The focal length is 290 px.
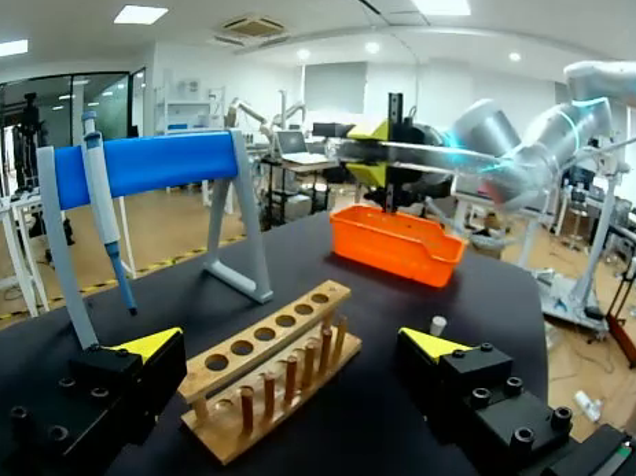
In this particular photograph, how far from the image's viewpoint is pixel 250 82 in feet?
16.615

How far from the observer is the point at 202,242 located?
2506 millimetres

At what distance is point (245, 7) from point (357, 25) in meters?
1.595

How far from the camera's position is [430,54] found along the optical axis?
389.3 cm

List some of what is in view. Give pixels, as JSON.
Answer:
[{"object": "rack", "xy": [260, 364]}]

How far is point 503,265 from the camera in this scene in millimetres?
669

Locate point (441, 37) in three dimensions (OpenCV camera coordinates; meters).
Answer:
(1.789, -2.710, 3.060)

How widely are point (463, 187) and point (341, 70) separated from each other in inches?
188.76

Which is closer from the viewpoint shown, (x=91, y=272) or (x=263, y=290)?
(x=263, y=290)

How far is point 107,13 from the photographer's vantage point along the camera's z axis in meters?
1.996

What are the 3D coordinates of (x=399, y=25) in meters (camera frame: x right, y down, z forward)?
(1.182, -2.845, 3.073)

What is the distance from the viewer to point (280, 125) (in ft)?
10.616

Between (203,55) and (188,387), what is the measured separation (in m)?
5.454

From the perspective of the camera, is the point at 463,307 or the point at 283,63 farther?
the point at 283,63

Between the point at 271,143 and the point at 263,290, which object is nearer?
the point at 263,290

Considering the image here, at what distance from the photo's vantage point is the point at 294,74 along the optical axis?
19.428ft

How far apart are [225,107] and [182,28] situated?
186.0 cm

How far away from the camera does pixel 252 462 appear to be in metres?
0.211
